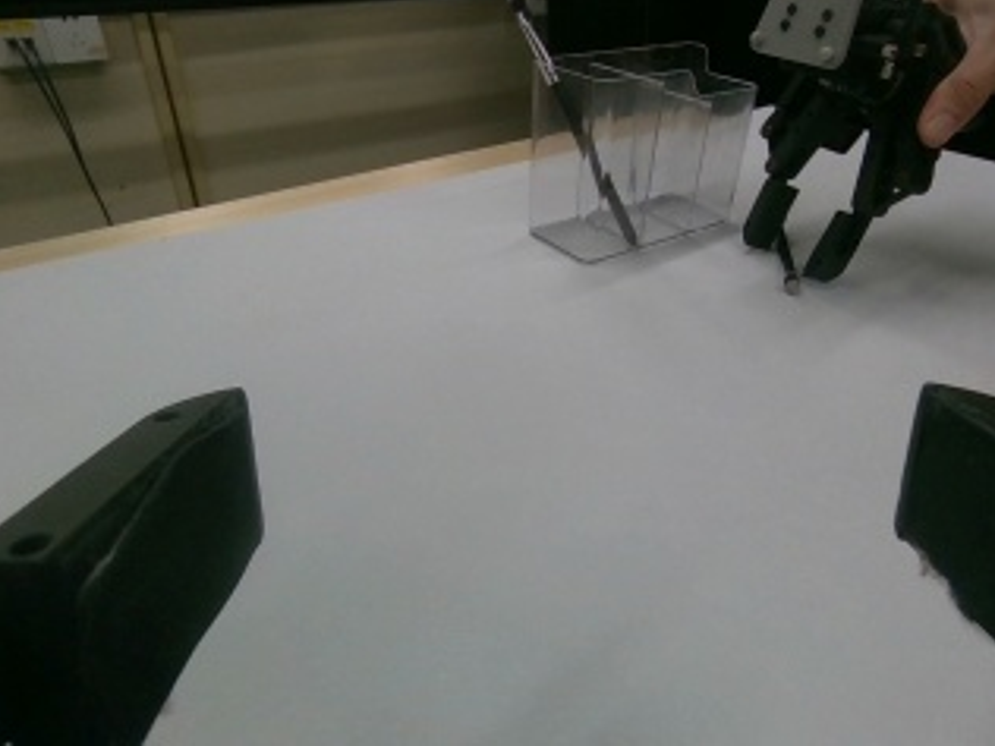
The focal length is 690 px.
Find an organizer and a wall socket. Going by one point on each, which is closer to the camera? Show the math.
Organizer: at (659, 111), depth ~ 36.2 cm
Wall socket: at (67, 36), depth ~ 117.0 cm
Comparison: 36.2 < 117.0
Answer: organizer
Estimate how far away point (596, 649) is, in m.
0.191
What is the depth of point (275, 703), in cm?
17.5
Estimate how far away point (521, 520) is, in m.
0.230
